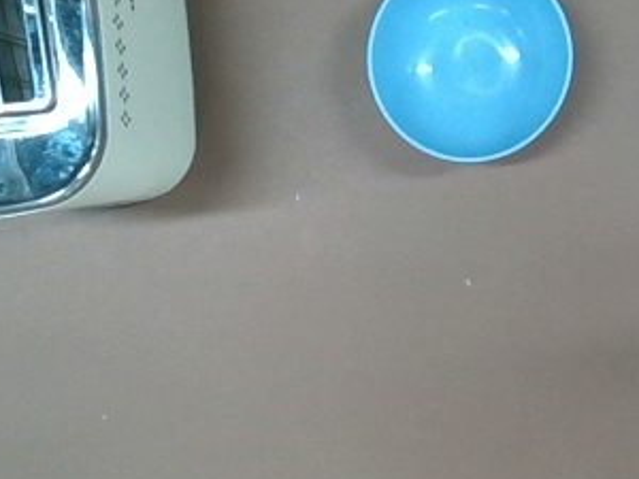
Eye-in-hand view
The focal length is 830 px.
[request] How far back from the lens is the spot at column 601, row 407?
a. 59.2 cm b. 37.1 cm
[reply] a.
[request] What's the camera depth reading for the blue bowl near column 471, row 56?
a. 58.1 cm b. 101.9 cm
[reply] a.
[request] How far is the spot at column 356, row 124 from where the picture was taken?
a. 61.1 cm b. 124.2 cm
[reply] a.
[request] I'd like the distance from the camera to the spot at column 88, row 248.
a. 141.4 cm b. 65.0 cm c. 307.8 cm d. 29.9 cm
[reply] b.
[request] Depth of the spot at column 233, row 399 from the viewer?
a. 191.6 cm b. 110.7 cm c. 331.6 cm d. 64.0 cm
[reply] d.
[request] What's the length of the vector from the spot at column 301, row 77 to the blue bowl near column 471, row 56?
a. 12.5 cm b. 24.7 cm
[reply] a.
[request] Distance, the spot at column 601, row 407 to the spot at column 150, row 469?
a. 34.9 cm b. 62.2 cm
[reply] a.
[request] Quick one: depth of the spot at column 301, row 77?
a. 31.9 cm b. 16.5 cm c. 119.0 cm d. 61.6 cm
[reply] d.
